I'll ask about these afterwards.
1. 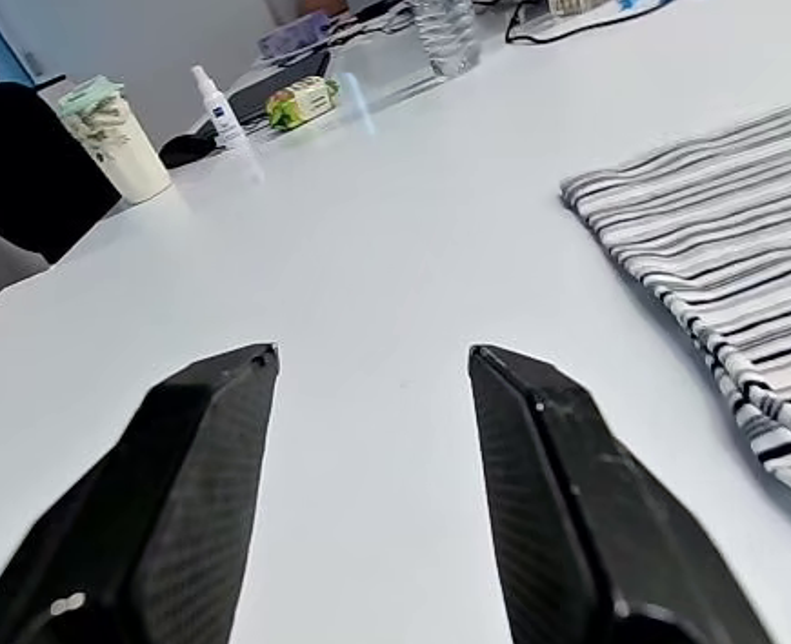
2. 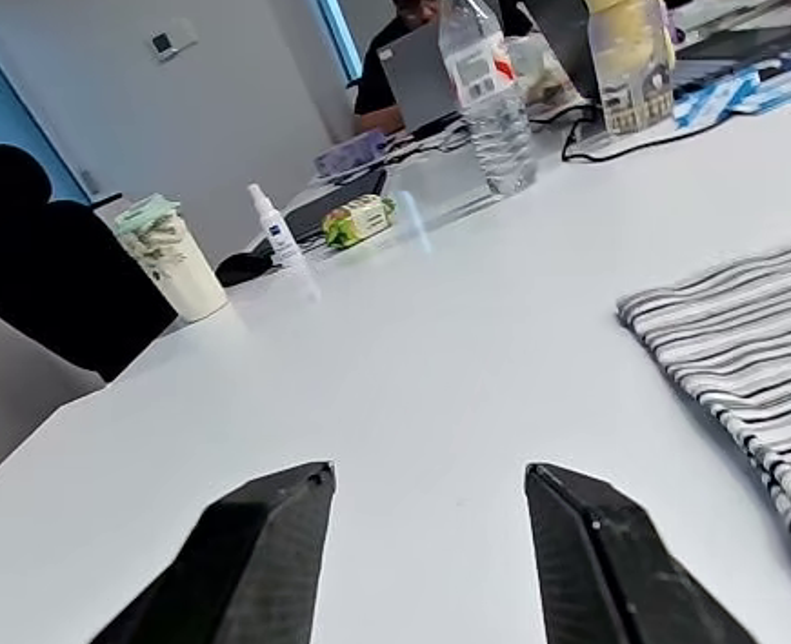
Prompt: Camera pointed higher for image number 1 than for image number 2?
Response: no

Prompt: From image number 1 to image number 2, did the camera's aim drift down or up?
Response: up

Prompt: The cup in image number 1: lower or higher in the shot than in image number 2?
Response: higher

